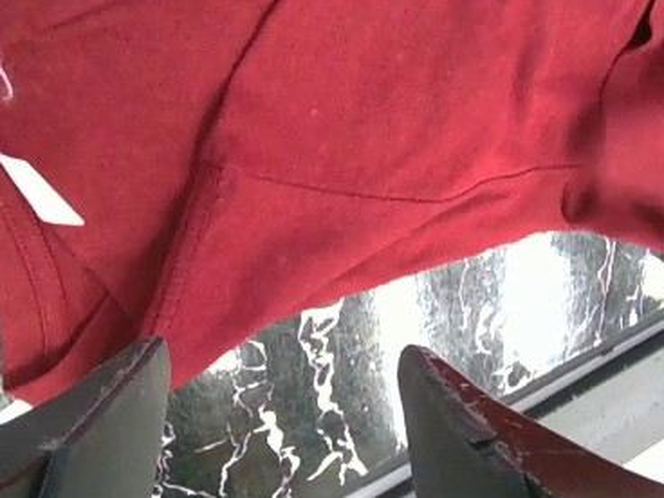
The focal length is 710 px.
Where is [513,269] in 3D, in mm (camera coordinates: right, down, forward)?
(103, 12, 408)

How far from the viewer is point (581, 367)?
1.641 ft

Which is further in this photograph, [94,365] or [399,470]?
[399,470]

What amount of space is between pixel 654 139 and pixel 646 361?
0.739 ft

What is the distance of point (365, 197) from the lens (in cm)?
30.2

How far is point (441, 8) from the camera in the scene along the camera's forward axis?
0.936 ft

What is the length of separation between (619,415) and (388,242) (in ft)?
1.114

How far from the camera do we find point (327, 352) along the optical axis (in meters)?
0.360

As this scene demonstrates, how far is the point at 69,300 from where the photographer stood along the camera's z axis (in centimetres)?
26.6

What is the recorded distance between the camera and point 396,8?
277 millimetres

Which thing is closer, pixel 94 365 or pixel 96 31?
pixel 96 31

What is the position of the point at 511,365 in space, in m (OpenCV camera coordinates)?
(0.114, 0.074, 0.452)

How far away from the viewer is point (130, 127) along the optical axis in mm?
246

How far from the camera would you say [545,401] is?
49.5 cm

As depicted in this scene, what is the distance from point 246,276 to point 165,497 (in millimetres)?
141

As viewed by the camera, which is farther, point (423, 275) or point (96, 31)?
point (423, 275)

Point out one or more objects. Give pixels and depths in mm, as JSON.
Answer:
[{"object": "shirt", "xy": [397, 40], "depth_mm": 283}]

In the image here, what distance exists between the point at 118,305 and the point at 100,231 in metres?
0.036
